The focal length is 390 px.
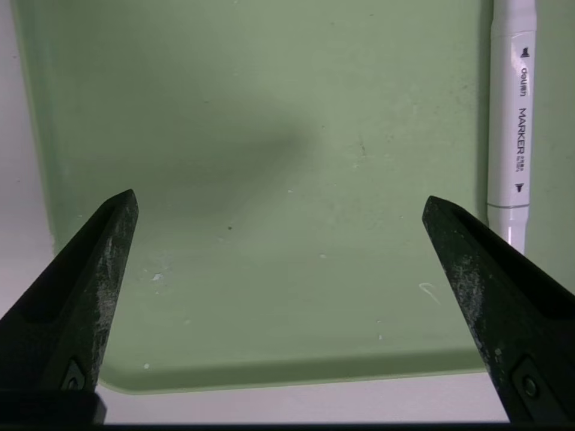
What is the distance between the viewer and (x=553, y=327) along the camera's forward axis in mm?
77

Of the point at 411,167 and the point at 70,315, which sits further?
the point at 411,167

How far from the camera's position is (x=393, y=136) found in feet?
0.661

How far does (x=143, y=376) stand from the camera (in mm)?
209

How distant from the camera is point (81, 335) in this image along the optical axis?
0.249ft

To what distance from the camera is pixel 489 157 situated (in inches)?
8.21

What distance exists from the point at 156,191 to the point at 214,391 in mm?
120

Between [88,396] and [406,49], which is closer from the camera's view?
[88,396]

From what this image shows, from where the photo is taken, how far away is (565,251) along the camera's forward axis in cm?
22.3

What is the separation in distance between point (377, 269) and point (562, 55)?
5.47 inches

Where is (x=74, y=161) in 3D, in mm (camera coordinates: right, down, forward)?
(-109, -28, 187)

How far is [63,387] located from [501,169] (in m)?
0.201

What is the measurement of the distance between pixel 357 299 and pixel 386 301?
1.6cm

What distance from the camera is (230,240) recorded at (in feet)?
0.665

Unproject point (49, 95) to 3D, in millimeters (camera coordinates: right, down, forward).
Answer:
(-118, -60, 180)

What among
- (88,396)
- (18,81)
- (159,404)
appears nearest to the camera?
(88,396)

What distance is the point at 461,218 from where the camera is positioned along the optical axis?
0.362ft
